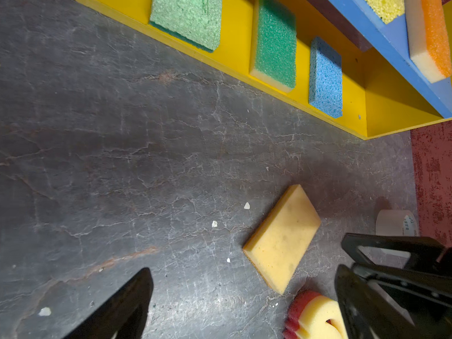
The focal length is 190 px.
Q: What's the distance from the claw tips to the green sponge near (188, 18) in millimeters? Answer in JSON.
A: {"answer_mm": 230}
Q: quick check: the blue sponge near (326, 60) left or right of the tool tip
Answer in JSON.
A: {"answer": "right"}
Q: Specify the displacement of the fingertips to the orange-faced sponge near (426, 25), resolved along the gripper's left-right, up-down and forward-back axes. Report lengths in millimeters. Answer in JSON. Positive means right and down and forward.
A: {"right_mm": 201, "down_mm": -124, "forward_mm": 186}
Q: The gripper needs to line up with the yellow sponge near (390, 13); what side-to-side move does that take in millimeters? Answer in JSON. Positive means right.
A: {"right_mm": 137}
